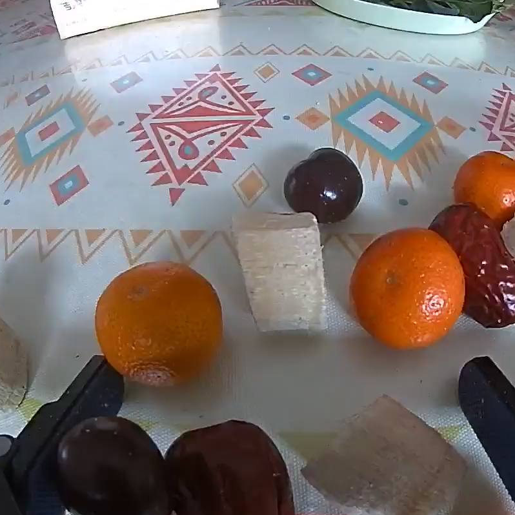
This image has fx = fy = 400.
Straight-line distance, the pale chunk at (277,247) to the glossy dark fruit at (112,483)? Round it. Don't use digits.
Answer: Three inches
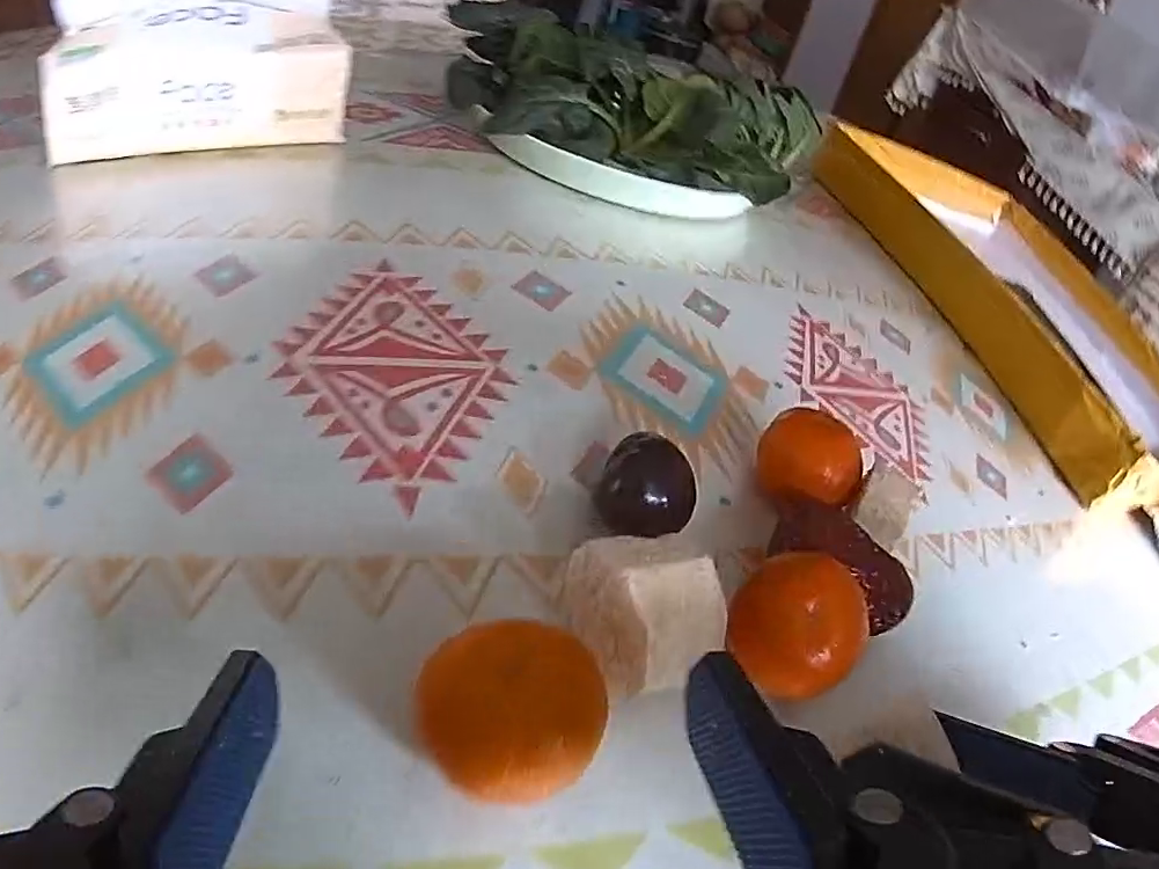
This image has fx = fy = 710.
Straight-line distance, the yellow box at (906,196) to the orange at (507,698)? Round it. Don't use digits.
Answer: Sixteen inches
